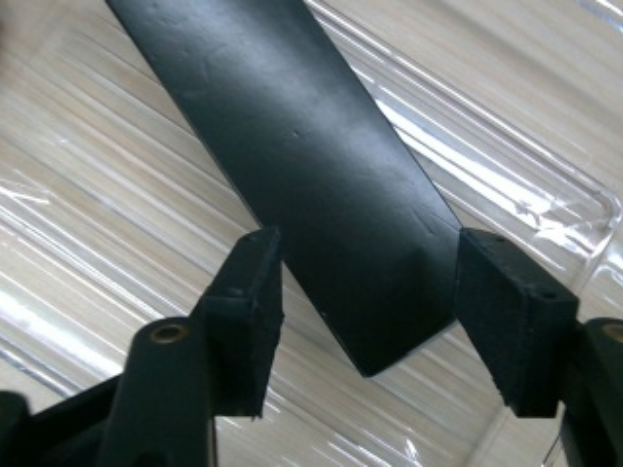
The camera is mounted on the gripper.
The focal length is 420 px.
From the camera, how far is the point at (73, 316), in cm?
17.8 cm or so.
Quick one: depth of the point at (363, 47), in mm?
Roughly 184 mm from the viewpoint.
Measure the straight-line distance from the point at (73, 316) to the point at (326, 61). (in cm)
I get 14.5 cm.
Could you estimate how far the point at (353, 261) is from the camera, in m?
Maybe 0.108 m.
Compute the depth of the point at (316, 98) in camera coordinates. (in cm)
Depth: 10.9 cm.
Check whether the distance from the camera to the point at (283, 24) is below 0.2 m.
yes
